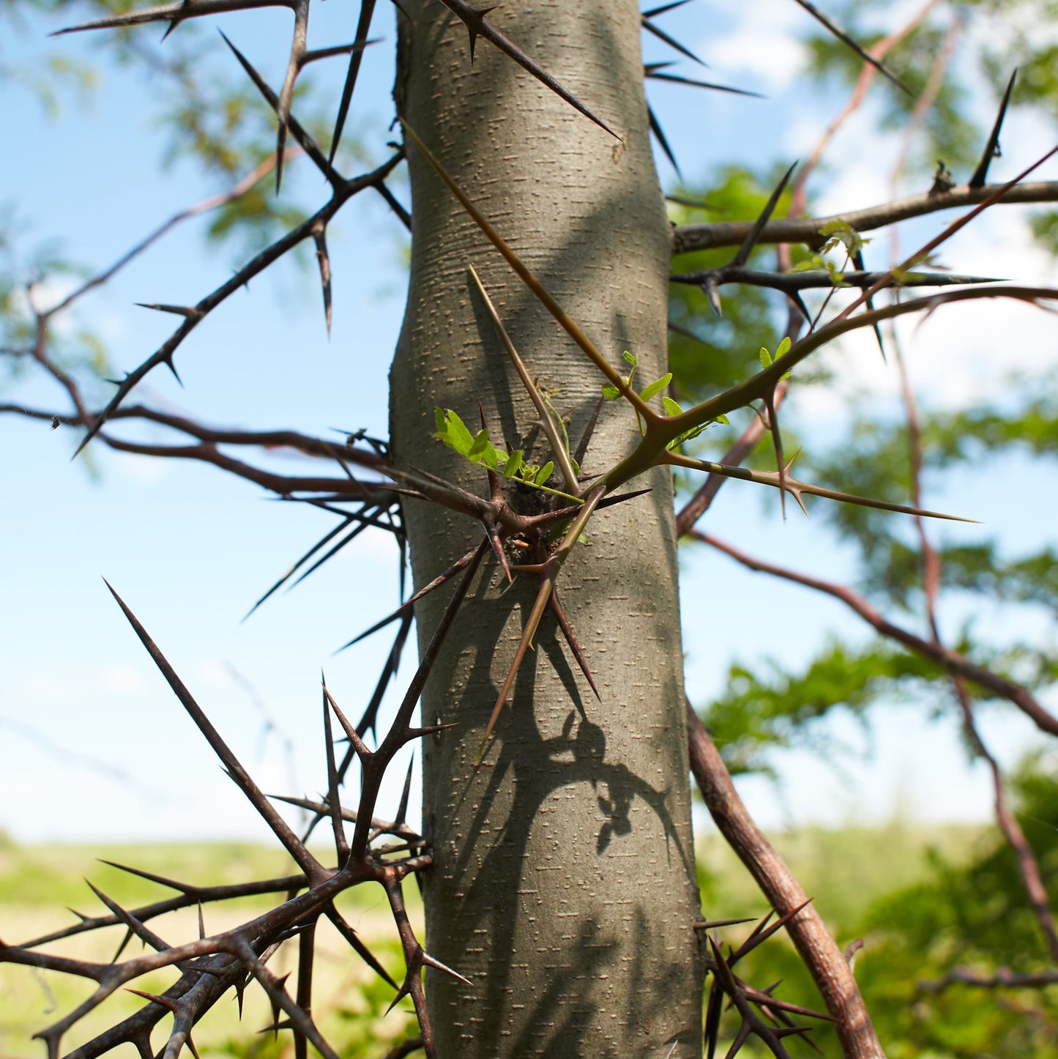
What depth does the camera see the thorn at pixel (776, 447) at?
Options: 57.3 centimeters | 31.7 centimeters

31.7 centimeters

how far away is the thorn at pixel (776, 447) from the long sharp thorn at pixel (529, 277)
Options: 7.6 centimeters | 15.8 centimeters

7.6 centimeters

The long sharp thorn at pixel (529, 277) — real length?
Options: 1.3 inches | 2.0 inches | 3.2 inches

3.2 inches

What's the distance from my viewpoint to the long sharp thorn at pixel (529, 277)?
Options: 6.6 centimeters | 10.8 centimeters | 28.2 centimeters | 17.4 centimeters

28.2 centimeters

